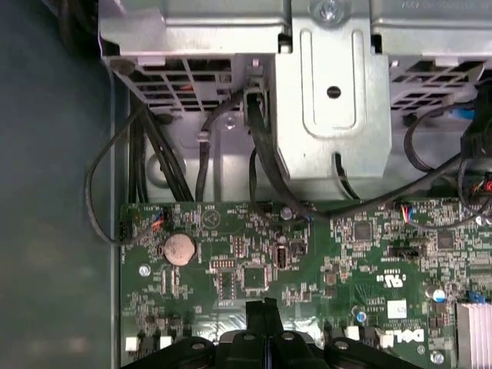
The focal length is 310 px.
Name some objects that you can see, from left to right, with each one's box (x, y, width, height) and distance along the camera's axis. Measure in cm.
1. perforated metal drive cage: [99, 0, 393, 180]; 12.6 cm
2. green circuit board: [121, 199, 371, 169]; 20.1 cm
3. metal screw: [138, 264, 13, 13]; 19.9 cm
4. black cable: [141, 118, 44, 83]; 21.2 cm
5. black cable: [144, 110, 50, 92]; 20.9 cm
6. black cable: [195, 90, 49, 112]; 21.9 cm
7. black cable: [247, 97, 213, 124]; 13.4 cm
8. black cable: [248, 149, 57, 77]; 21.8 cm
9. metal screw: [280, 207, 13, 14]; 20.3 cm
10. black cable: [334, 152, 26, 48]; 12.5 cm
11. metal screw: [334, 341, 15, 10]; 10.3 cm
12. black cable: [404, 101, 70, 87]; 19.6 cm
13. silver metal heatsink: [457, 304, 35, 65]; 19.6 cm
14. black plastic connector: [460, 83, 32, 76]; 15.8 cm

